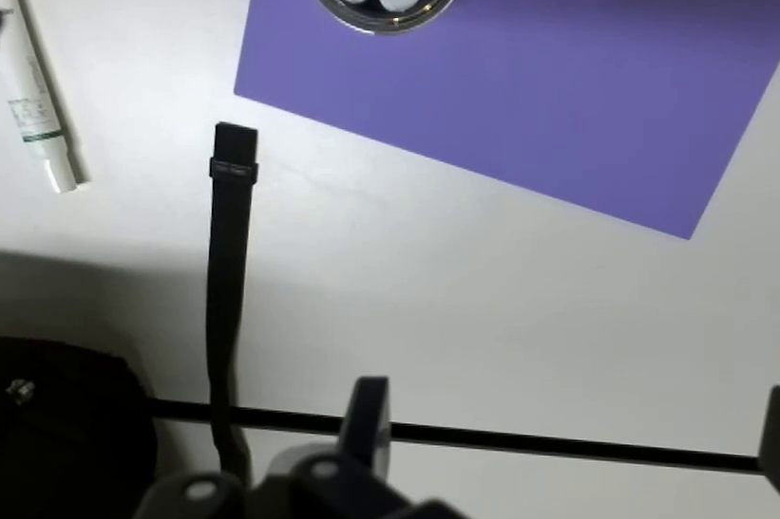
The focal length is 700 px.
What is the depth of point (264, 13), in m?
0.426
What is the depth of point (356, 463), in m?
0.118
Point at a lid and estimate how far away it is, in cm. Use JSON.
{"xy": [390, 12], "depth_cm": 34.5}
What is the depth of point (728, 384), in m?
0.561
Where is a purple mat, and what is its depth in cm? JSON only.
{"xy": [541, 104], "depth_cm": 45.7}
